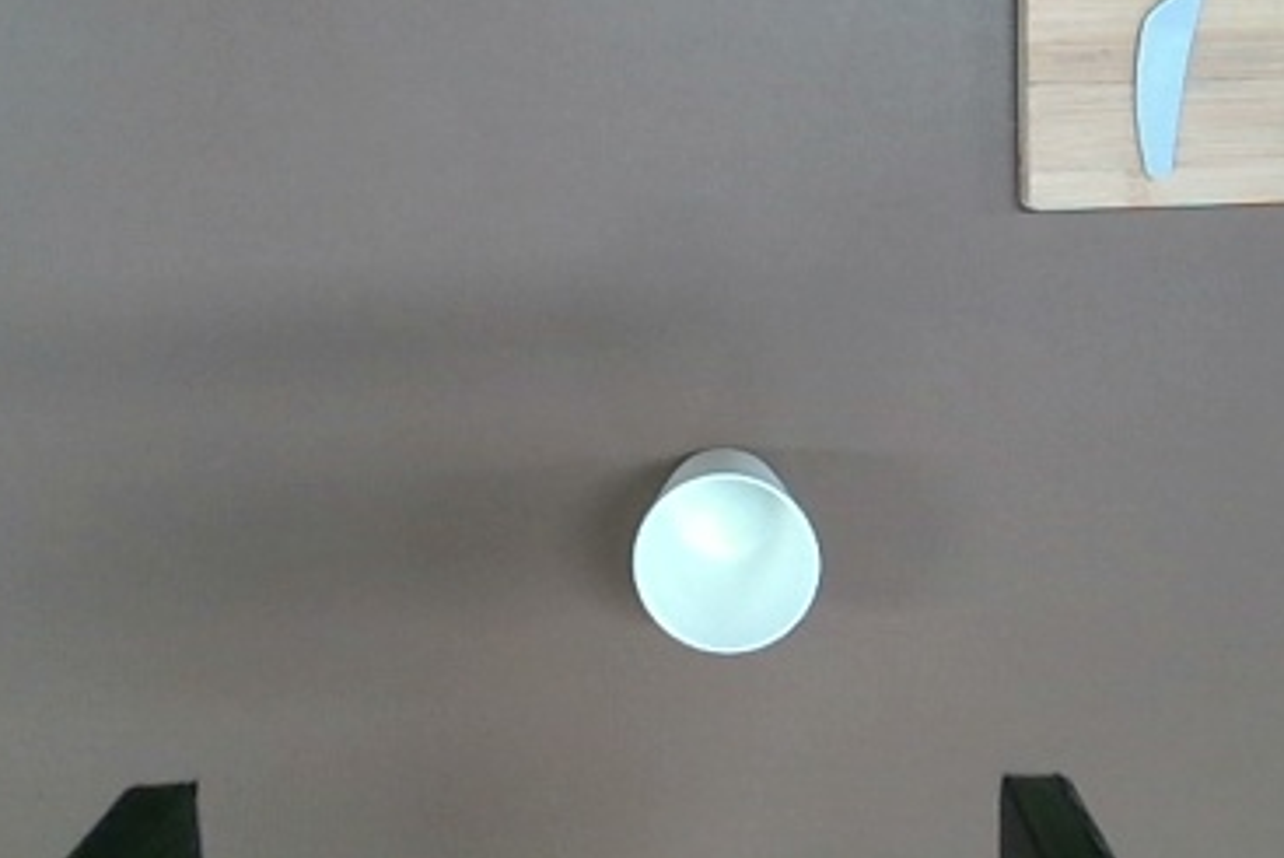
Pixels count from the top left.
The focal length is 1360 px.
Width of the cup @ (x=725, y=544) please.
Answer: Roughly 7.7 centimeters.
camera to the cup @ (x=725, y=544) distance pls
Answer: About 57.8 centimeters from the camera.
